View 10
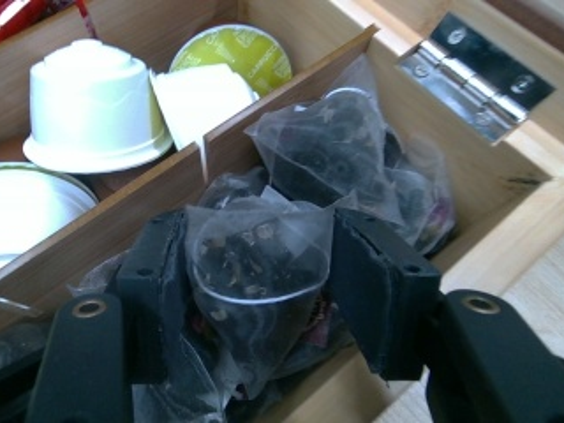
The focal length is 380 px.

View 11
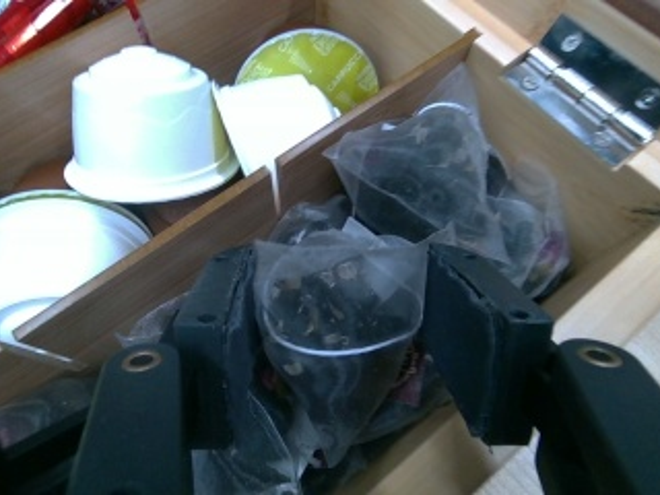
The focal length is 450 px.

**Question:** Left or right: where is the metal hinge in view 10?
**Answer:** Right

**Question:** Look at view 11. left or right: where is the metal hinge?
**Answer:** Right

